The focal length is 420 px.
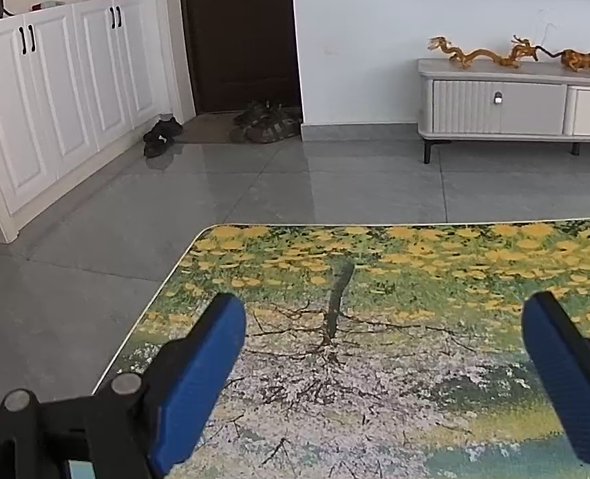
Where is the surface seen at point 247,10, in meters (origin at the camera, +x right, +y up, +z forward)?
(-0.362, 1.436, 2.423)

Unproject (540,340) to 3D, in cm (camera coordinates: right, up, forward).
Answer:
(5.8, -2.7, 8.8)

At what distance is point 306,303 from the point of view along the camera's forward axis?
43.3 cm

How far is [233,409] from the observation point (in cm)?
33.2

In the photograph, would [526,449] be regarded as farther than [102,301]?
No

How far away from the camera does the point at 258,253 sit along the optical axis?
1.719ft

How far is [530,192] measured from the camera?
4.682 feet

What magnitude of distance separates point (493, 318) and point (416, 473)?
0.177m

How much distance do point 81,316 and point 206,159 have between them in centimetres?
118.9

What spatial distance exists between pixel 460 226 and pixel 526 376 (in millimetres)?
248

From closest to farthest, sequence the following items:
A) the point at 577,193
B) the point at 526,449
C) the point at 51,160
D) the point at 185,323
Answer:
the point at 526,449, the point at 185,323, the point at 577,193, the point at 51,160

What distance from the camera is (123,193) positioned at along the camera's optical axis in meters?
1.954

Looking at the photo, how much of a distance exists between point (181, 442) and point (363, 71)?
2.034m

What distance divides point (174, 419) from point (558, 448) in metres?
0.287

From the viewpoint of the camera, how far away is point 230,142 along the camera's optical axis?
2308mm

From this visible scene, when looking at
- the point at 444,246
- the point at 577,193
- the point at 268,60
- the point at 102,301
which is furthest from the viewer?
the point at 268,60

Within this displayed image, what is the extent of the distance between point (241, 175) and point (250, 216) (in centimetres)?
40.4

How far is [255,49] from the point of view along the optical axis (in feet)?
8.354

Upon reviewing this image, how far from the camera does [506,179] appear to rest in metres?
1.545

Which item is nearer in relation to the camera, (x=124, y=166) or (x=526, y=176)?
(x=526, y=176)

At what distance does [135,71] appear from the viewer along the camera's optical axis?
2404 millimetres

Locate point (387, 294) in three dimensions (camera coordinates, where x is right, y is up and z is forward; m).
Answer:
(0.093, -0.057, 0.424)

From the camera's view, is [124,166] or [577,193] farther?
[124,166]
